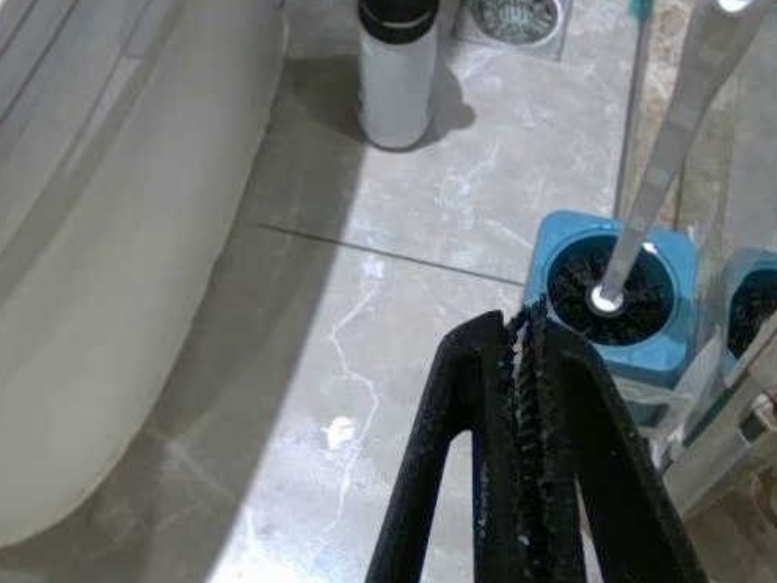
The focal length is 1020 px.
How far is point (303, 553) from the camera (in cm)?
71.2
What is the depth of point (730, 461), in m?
0.53
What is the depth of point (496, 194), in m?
0.84
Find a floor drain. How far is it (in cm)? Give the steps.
Location: (515, 13)
Opposite edges: (473, 12), (559, 12)
Apparent size = 559 − 473 = 86 px
Physical size ≈ 7.9 cm
Distance = focal length × physical size ÷ apparent size = 1020 × 7.9 ÷ 86 = 93.7 cm
